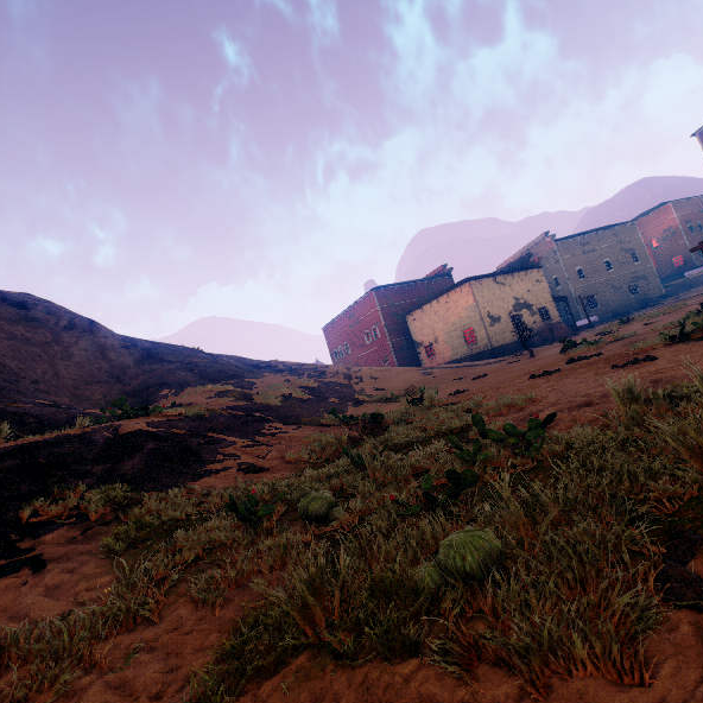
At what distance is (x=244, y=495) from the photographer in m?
4.32

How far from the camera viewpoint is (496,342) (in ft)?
106

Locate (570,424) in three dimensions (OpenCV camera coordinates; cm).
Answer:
(242, 80, 416)

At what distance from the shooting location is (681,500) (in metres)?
1.98

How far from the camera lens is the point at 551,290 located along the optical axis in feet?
162

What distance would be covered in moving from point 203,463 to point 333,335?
4734 centimetres

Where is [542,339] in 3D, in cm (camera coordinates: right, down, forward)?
(1634, -108, 3216)

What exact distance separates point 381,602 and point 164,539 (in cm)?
290

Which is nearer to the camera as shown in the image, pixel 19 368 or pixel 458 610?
pixel 458 610

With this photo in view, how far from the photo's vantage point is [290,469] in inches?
237

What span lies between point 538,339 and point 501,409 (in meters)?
29.7

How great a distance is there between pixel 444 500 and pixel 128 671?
6.59ft

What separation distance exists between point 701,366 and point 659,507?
421 cm

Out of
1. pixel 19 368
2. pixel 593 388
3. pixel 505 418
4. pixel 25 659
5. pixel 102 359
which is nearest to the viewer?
pixel 25 659

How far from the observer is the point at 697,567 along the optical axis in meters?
1.51

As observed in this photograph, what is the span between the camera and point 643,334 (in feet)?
39.9

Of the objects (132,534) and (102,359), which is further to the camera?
(102,359)

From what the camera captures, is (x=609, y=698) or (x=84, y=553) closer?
(x=609, y=698)

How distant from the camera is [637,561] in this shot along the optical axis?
5.44 ft

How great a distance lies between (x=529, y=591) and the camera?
1683 mm

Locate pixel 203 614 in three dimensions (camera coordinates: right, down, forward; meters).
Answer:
(-0.91, 1.63, 2.42)

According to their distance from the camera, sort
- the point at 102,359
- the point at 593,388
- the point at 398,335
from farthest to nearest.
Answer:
the point at 398,335 → the point at 102,359 → the point at 593,388

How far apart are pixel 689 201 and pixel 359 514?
76.3m
